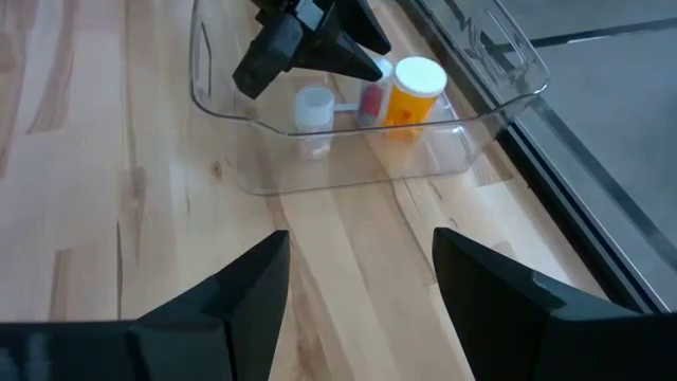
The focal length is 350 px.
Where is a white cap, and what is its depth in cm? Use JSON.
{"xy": [419, 72], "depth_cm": 29.5}
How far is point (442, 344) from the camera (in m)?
0.24
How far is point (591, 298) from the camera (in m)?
0.06
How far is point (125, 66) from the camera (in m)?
0.37
